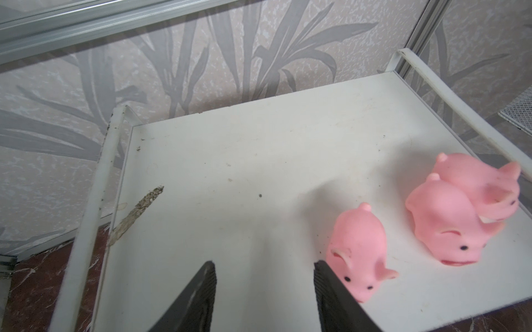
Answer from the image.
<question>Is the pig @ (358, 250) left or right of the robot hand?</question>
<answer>Right.</answer>
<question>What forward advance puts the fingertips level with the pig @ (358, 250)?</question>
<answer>Approx. 0.8 cm.</answer>
